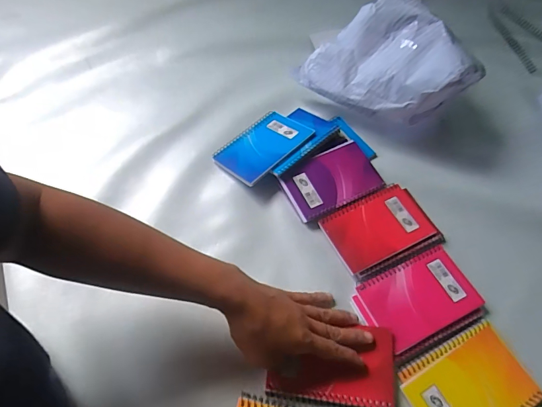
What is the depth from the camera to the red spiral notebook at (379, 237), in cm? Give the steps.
Edges: (336, 251), (419, 205)
True size parallel to the image plane ≈ 12.3 cm
Size in pixels = √((419 − 336)² + (251 − 205)²) = 95 px
Focal length ≈ 380 px
Depth = focal length × true size / size in pixels = 380 × 12.3 / 95 = 49.2 cm
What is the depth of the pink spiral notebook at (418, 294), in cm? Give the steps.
Edges: (366, 323), (460, 269)
True size parallel to the image plane ≈ 12.8 cm
Size in pixels = √((460 − 366)² + (323 − 269)²) = 108 px
Depth = focal length × true size / size in pixels = 380 × 12.8 / 108 = 45.0 cm
